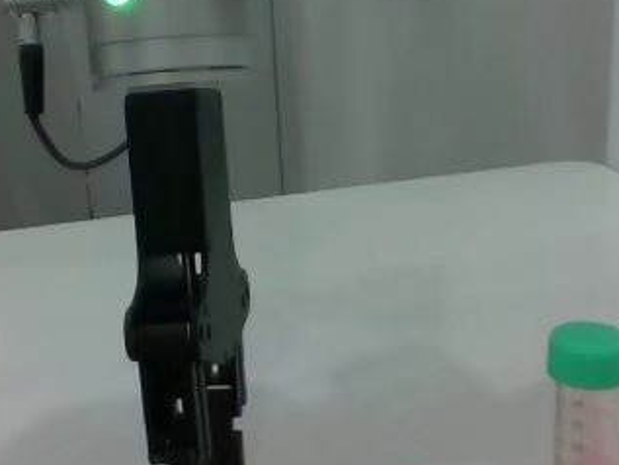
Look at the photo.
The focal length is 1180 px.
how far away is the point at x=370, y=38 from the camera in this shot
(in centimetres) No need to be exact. It's about 148 centimetres away.
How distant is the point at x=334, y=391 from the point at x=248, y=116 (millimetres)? Around 1457 millimetres, point to point.
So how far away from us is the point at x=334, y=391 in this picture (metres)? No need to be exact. 0.56 metres.
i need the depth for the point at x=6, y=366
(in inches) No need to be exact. 23 inches.
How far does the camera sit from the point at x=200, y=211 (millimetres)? Around 369 millimetres.
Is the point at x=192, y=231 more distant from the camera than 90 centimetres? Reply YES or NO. NO
